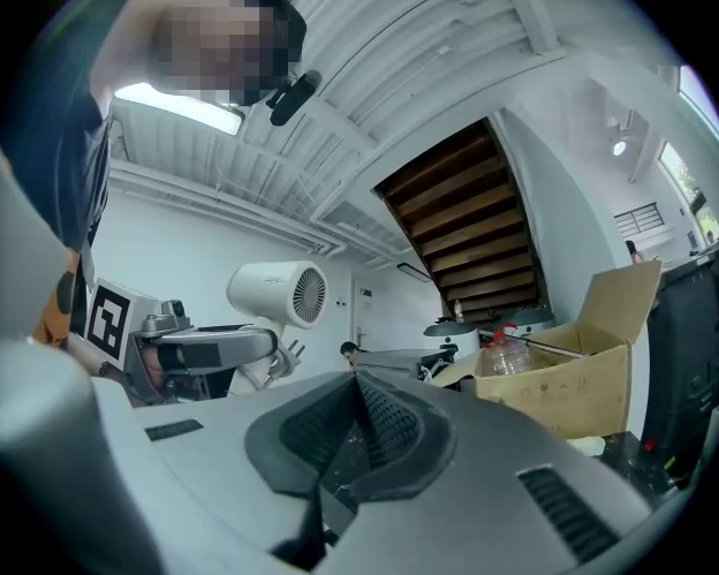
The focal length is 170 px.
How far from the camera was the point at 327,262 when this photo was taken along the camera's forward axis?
2.75 meters

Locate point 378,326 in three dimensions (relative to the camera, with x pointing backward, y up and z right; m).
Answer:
(-3.073, -0.705, 0.340)

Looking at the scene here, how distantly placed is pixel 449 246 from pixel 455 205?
437 millimetres

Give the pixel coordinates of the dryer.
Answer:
[281,295]

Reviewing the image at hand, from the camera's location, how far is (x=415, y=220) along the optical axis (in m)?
1.84

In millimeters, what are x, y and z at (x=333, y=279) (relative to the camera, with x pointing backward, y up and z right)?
(-2741, 128, -412)

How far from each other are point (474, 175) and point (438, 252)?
1012 millimetres

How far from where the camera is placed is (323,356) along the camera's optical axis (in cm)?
234.3

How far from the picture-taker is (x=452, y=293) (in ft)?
7.50

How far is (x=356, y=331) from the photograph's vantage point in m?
2.76

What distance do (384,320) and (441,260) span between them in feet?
5.24

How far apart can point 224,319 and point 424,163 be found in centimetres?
266.5

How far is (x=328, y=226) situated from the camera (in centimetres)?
205.5

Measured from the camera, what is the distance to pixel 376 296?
3.20m

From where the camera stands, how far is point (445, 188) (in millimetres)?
1414

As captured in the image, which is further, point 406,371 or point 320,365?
point 320,365

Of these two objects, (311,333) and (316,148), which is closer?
(316,148)

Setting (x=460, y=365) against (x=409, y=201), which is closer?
(x=460, y=365)
